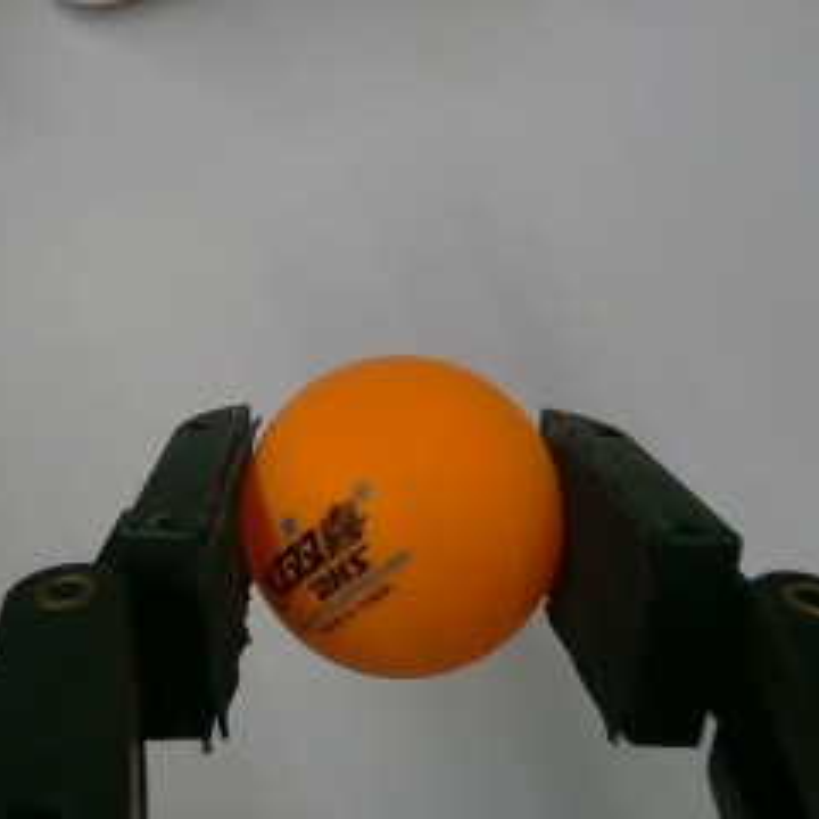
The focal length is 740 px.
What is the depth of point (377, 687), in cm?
22.5
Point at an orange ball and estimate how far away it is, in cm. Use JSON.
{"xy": [404, 489], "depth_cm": 7.1}
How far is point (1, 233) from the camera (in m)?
0.28
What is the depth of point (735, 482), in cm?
24.9
